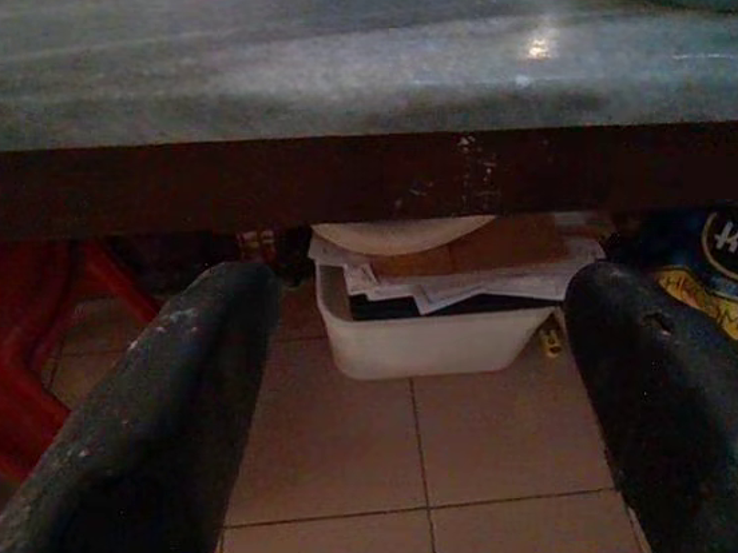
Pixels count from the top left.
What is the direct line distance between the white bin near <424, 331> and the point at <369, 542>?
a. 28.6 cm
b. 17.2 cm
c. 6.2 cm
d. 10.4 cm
a

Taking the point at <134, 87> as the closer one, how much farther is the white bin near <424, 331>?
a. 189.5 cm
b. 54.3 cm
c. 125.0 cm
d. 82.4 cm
b

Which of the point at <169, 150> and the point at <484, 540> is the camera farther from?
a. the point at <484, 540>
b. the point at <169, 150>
a

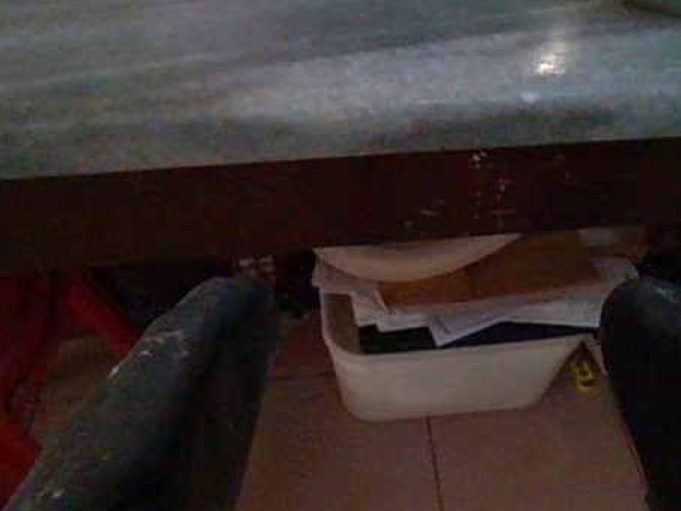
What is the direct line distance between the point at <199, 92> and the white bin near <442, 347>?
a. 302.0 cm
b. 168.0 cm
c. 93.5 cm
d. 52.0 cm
d

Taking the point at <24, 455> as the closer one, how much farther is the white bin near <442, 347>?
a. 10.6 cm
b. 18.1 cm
b

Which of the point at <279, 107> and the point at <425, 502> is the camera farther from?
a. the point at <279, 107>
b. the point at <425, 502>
b

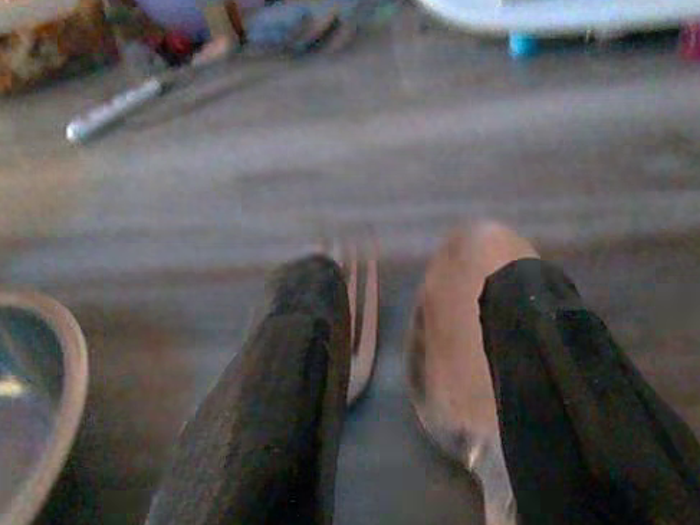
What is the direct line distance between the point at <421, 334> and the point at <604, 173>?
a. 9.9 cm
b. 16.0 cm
a

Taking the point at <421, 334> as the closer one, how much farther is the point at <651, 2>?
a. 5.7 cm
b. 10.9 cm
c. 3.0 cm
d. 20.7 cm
b

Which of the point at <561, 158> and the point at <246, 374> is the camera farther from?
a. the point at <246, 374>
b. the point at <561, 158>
b

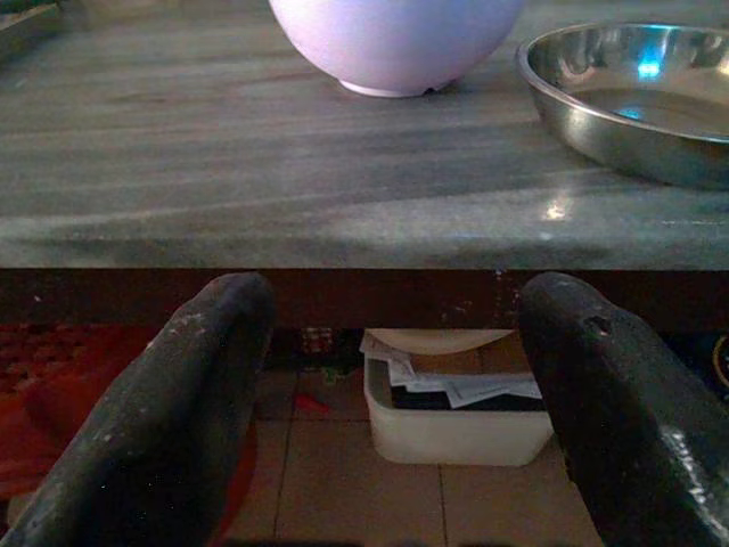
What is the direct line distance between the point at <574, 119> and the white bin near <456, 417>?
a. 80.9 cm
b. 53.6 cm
b

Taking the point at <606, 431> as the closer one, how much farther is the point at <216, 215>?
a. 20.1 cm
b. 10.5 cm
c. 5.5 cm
b

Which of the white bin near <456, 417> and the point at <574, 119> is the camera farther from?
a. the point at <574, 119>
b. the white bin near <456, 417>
b

